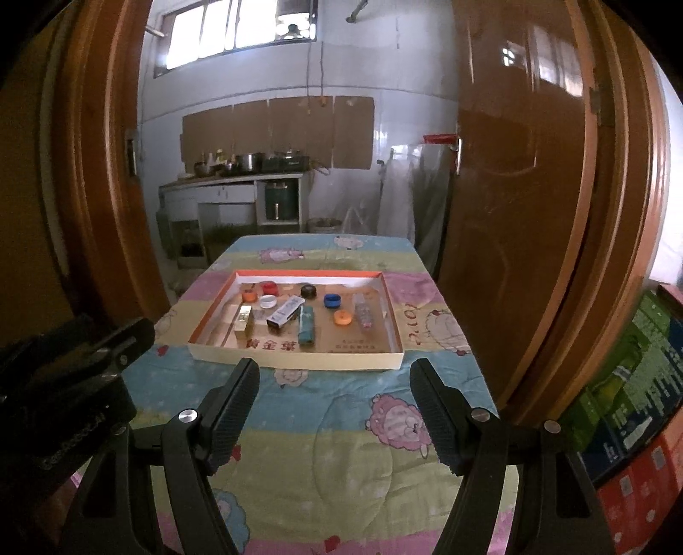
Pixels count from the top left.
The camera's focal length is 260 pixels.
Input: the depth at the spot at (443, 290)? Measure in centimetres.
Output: 124.3cm
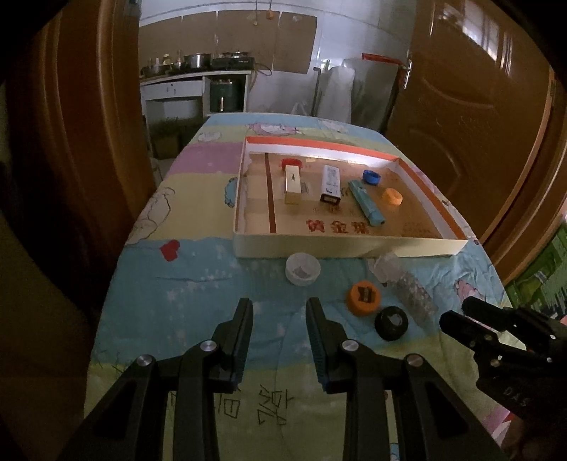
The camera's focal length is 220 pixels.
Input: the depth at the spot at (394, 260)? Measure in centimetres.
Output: 19.5cm
